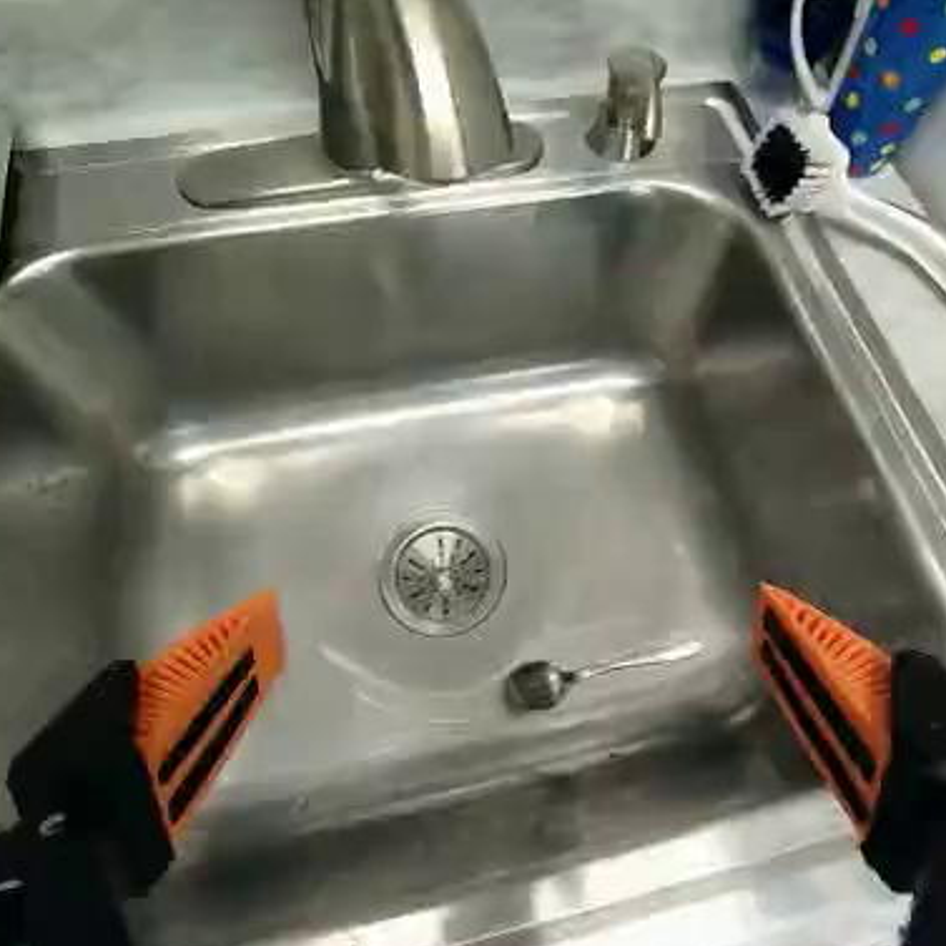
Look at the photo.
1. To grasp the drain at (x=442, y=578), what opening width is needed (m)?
About 0.108 m.
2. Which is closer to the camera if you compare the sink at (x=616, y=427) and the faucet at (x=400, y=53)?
The faucet.
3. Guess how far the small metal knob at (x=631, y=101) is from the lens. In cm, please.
About 41.7 cm.
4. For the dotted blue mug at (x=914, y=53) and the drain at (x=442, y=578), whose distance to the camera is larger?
The drain.
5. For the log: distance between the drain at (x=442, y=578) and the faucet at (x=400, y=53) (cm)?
About 41.3 cm.
